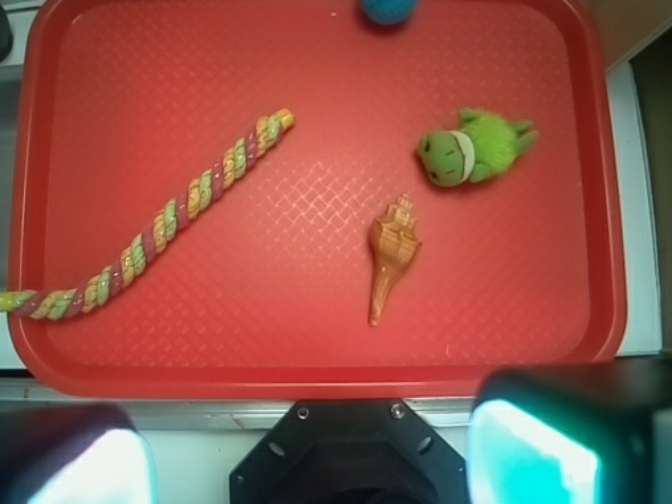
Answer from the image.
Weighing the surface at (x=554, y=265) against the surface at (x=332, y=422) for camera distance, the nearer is the surface at (x=332, y=422).
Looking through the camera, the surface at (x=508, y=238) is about 305 mm away.
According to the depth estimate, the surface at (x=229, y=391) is 265 mm from the camera.
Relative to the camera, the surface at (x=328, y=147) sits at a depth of 307 mm.
